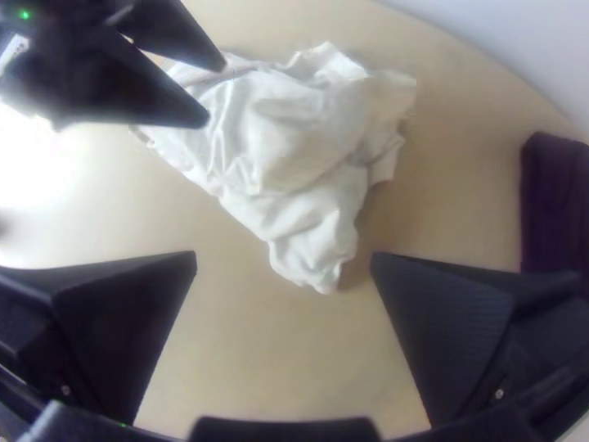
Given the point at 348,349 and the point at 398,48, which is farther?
the point at 398,48

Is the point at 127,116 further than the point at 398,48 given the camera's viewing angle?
No

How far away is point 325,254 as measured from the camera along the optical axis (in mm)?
227

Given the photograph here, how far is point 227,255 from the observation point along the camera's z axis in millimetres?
279

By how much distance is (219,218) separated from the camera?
284 millimetres

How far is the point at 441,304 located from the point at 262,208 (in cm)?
18.5

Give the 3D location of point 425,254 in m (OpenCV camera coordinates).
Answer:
(0.134, 0.038, 0.265)

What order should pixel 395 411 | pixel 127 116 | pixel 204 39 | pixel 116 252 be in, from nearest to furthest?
1. pixel 127 116
2. pixel 204 39
3. pixel 395 411
4. pixel 116 252

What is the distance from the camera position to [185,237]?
0.284 meters

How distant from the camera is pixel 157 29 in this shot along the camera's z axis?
5.94 inches

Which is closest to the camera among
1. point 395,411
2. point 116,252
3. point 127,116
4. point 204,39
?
point 127,116

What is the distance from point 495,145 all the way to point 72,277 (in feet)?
1.259

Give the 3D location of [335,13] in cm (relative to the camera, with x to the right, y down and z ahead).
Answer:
(6.0, -28.2, 30.7)

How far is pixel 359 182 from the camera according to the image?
0.785 feet

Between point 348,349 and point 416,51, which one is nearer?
point 348,349

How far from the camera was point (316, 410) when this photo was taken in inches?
10.01

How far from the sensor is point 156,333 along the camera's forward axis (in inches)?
3.09

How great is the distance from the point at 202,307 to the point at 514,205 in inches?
14.71

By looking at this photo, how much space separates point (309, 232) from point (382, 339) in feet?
0.460

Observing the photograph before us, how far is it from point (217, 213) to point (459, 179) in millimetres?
265

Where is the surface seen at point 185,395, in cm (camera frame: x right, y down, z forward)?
(-12.3, 20.9, 26.4)

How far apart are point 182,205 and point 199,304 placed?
109 millimetres

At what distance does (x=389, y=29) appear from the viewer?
29.8cm
